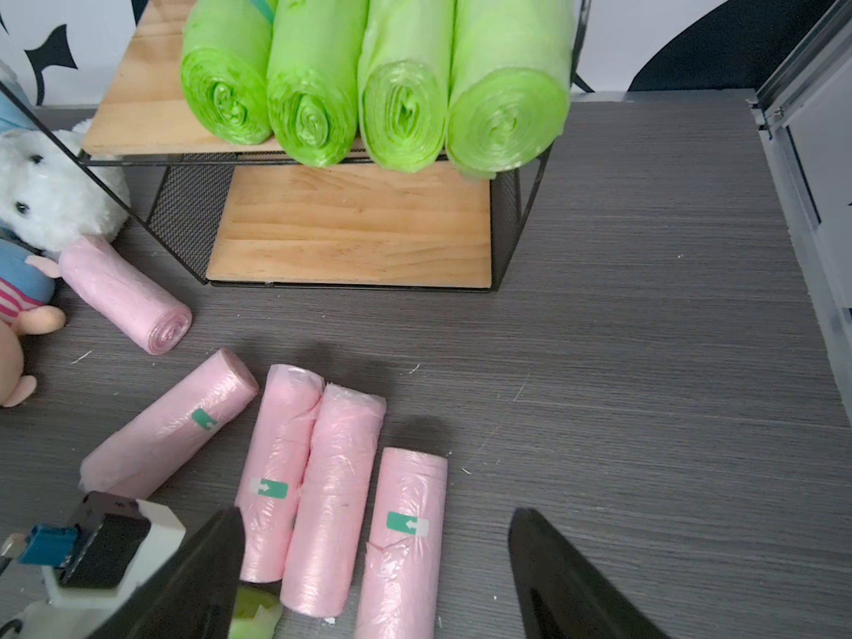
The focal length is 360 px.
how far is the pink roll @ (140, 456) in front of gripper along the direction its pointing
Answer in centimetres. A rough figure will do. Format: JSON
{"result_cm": 14}
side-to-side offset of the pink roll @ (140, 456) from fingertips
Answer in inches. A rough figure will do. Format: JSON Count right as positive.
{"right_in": -7}
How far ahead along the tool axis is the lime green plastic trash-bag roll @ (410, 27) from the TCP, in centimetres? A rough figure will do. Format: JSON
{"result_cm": 11}
